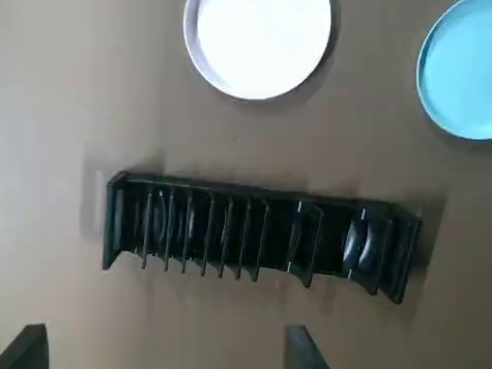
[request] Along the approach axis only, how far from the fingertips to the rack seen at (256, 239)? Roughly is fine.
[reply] 40 centimeters.
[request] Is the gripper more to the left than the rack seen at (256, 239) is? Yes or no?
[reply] Yes.
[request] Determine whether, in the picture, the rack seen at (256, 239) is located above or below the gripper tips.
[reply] Above.
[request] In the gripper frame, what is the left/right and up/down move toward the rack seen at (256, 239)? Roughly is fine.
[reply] Right: 10 centimeters / down: 6 centimeters.
